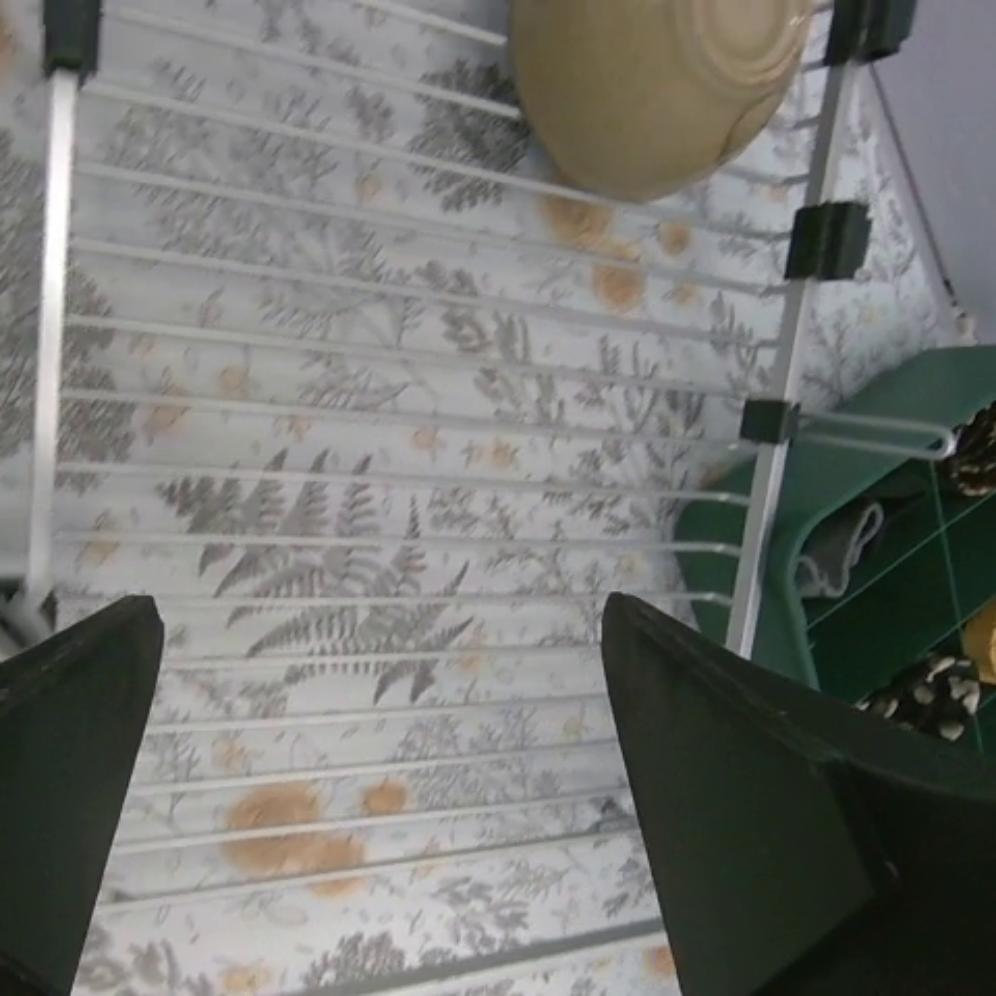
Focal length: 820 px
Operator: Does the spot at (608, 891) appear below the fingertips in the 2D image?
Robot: Yes.
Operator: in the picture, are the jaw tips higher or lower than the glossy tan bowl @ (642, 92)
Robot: Lower.
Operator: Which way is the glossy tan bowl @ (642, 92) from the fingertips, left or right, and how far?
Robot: Right 3.4 in.
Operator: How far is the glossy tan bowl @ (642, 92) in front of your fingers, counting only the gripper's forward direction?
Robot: 8.0 in.
